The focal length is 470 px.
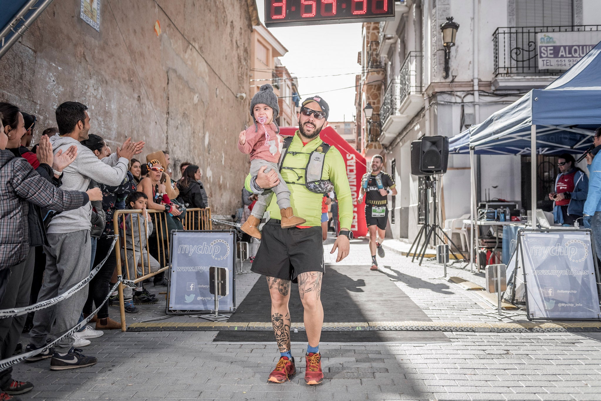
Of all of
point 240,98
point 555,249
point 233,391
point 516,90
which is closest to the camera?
point 233,391

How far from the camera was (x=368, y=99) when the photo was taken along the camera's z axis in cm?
2669

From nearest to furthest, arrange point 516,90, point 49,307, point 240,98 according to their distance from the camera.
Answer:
1. point 49,307
2. point 516,90
3. point 240,98

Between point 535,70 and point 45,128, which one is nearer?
point 45,128

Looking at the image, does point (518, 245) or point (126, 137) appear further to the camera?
point (126, 137)

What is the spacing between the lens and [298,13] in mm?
7738

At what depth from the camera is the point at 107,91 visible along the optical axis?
7410 mm

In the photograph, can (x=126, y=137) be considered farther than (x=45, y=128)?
Yes

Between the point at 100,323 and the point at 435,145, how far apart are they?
23.0 ft

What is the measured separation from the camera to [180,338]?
4543 millimetres

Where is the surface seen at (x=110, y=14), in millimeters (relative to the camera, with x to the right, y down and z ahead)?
(-3017, -2959, 7531)

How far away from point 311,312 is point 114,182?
196 centimetres

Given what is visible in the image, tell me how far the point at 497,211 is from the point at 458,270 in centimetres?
138

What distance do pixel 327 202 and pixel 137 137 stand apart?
464 cm

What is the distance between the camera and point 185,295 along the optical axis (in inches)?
215

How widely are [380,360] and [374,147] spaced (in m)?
22.4

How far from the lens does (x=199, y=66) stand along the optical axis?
12680mm

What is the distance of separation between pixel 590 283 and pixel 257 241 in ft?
22.7

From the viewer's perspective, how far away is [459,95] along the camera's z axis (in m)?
12.3

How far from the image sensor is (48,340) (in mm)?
3928

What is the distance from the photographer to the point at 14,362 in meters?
2.98

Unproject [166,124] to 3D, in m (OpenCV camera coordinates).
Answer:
(-2.85, -1.62, 10.06)

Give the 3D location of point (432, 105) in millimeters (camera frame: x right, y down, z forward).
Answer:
(3550, -2547, 12688)
